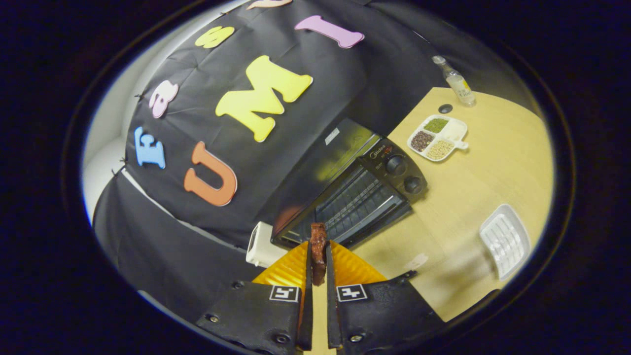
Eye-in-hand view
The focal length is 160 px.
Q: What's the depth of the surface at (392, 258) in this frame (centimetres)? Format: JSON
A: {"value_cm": 27.3}
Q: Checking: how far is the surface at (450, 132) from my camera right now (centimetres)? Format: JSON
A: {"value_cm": 29.3}
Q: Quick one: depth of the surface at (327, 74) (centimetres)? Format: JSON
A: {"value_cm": 48.9}
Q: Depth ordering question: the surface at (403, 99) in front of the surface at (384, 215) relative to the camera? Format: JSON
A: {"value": false}
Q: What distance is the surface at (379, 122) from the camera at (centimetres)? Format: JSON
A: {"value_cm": 60.0}
